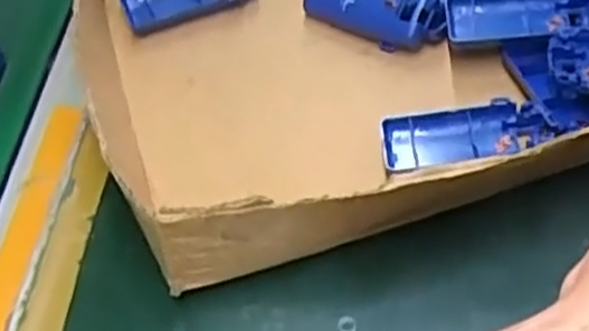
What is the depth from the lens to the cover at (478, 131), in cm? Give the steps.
Edges: (382, 147), (545, 119)
True size across the line of sight ≈ 9.4 cm
Apparent size = √((545 − 382)² + (147 − 119)²) = 165 px
Focal length ≈ 790 px
Depth = focal length × true size ÷ apparent size = 790 × 9.4 ÷ 165 = 45.0 cm
